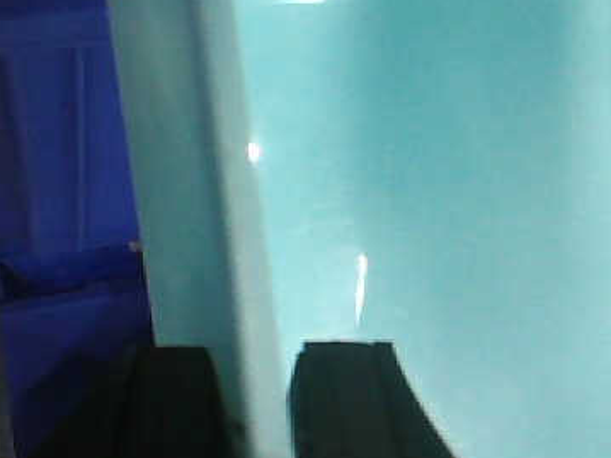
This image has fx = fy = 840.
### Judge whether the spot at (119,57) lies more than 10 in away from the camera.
no

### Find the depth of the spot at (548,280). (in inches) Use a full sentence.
The photo places the spot at (548,280) at a depth of 9.1 in.

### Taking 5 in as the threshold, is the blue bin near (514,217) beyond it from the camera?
yes

